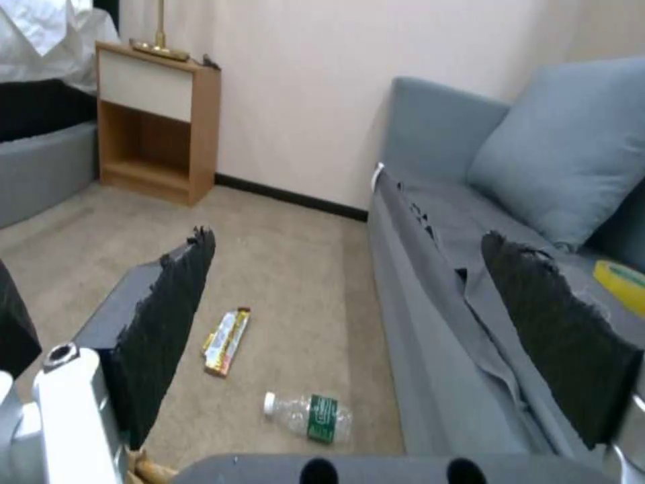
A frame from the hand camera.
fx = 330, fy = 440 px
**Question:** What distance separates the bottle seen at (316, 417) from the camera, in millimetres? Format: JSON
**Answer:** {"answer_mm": 644}

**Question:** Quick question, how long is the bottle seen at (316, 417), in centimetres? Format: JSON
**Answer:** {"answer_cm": 18.9}

